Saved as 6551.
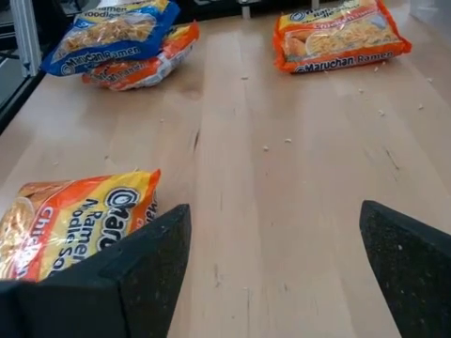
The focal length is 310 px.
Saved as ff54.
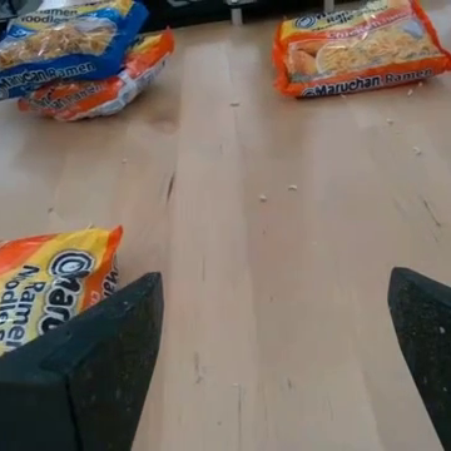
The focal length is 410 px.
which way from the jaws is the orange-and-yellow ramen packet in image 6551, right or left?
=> Right
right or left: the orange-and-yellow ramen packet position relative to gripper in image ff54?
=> Right
